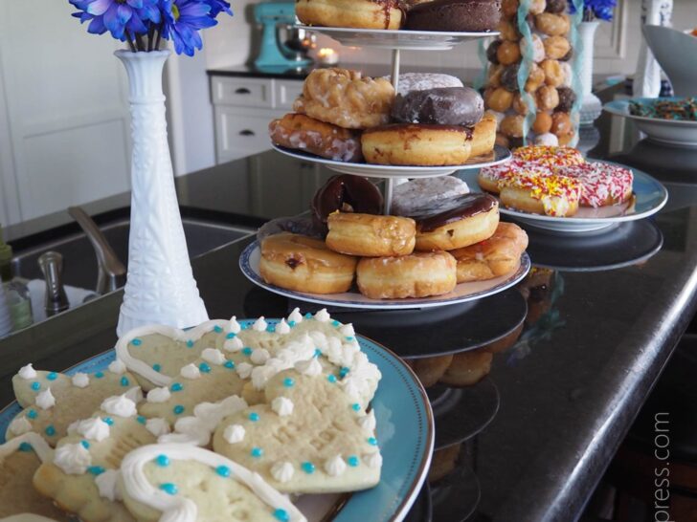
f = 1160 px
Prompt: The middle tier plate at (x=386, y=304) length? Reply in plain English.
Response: Roughly 25.9 cm.

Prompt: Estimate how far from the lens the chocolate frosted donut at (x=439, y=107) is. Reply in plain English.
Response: Estimated at 105.2 cm.

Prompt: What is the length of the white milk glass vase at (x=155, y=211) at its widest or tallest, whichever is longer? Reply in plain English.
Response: Estimated 23.0 cm.

